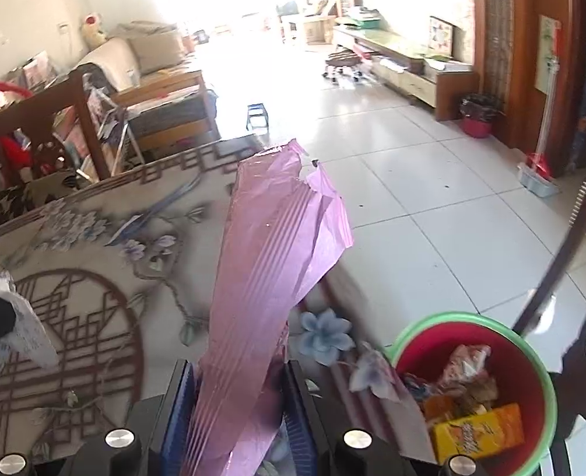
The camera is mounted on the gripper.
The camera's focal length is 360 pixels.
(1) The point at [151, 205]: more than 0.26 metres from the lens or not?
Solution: Yes
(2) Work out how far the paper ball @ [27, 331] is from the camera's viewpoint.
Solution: It's 0.139 metres away.
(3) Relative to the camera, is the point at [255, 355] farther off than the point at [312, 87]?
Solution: No
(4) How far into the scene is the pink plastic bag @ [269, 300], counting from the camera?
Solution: Looks like 0.095 metres.
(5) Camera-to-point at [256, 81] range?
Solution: It's 3.336 metres away.
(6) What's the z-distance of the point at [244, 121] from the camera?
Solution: Somewhere near 2.616 metres.
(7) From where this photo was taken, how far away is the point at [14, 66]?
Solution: 1.193 metres, roughly.
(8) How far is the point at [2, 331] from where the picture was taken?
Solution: About 0.120 metres from the camera.
